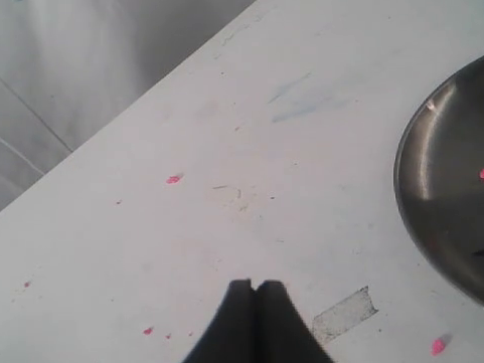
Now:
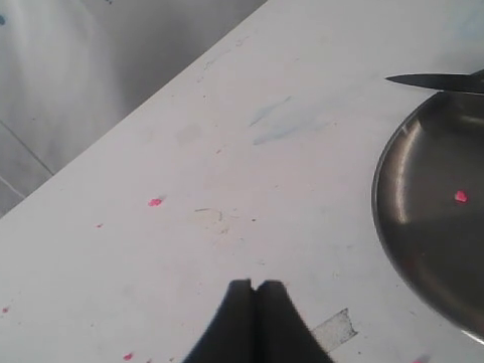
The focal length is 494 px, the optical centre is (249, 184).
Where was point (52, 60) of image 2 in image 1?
[70, 37]
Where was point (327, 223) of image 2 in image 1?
[347, 201]
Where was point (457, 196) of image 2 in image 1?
[482, 174]
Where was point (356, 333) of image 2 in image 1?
[377, 311]
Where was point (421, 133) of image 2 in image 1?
[446, 109]
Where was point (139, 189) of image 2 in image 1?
[157, 166]
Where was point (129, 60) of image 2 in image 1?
[146, 37]
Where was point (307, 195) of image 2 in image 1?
[327, 173]
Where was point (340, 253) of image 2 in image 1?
[361, 231]
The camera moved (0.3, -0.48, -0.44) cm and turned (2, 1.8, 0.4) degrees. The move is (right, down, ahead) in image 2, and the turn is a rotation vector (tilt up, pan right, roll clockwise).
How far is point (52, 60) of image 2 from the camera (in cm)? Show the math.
Same point in image 1: (70, 37)
Lens distortion: small
With the camera's turn undone = (70, 37) rotated by (-2, -1.8, -0.4) degrees = (53, 55)
Shift in y = 55 - 60 = -5 px, too small to triangulate
Depth by eye ~ 57.4 cm
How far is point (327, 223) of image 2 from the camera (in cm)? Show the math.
Same point in image 1: (347, 201)
Lens distortion: small
With the camera's turn undone = (347, 201) rotated by (-2, -1.8, -0.4) degrees = (331, 218)
Shift in y = 218 - 223 = -5 px, too small to triangulate
Depth by eye ~ 39.1 cm
